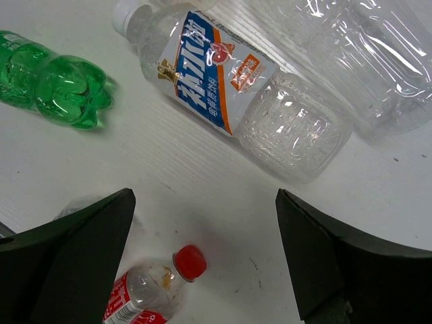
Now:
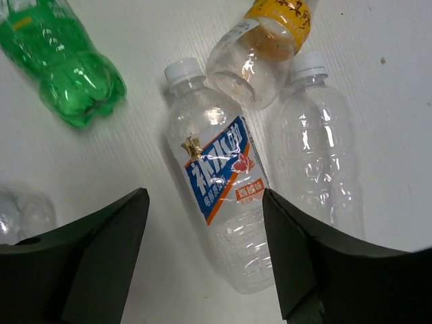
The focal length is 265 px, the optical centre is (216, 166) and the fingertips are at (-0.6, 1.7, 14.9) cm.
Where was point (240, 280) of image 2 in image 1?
[296, 168]
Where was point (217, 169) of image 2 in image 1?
[201, 75]
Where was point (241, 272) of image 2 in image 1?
[290, 159]
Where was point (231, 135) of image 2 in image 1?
[191, 34]
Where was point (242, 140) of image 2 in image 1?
[206, 31]
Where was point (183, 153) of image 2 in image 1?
[167, 84]
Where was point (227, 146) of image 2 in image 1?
[195, 47]
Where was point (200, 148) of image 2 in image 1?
[173, 67]
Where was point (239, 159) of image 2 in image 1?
[215, 50]
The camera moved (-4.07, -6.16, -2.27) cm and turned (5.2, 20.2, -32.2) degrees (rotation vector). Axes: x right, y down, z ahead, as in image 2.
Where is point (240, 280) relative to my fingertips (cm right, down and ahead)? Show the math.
In image 1: (296, 168)
Lens distortion: small
Corrected for the turn = (296, 168) rotated by (-5.2, -20.2, 32.2) degrees = (186, 207)
Parallax in y = 207 - 280 = -73 px
Pixels from centre = 207 - 166 = 41 px
Depth = (focal length * move down - pixels from centre * move ahead) / parallax = (265 * (-6.16) - 41 * (-2.27)) / (-73) = (-1632.4 - (-93.07)) / (-73) = -1539.33 / (-73) = 21.1 cm
Right of the camera ≈ 2.0 cm
Down from the camera ≈ 9.2 cm
From the fingertips = (right, down, depth) - fingertips = (2.0, 9.2, 21.1) - (-0.6, 1.7, 14.9) = (2.6, 7.5, 6.2) cm
Between the fingers? no
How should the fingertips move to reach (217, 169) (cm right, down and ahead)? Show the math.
In image 1: (201, 75)
Lens distortion: small
Corrected for the turn = (201, 75) rotated by (-5.2, -20.2, 32.2) degrees = (156, 76)
Parallax in y = 76 - 169 = -93 px
Pixels from centre = 76 - 166 = -90 px
Depth = (focal length * move down - pixels from centre * move ahead) / parallax = (265 * (-6.16) - (-90) * (-2.27)) / (-93) = (-1632.4 - 204.3) / (-93) = -1836.7 / (-93) = 19.7 cm
Right of the camera = (x - centre x) * depth / focal length = (217 - 216) * 19.7 / 265 = 0.1 cm
Down from the camera = (y - centre y) * depth / focal length = (169 - 166) * 19.7 / 265 = 0.2 cm
From the fingertips = (right, down, depth) - fingertips = (0.1, 0.2, 19.7) - (-0.6, 1.7, 14.9) = (0.7, -1.5, 4.8) cm
Between the fingers? no
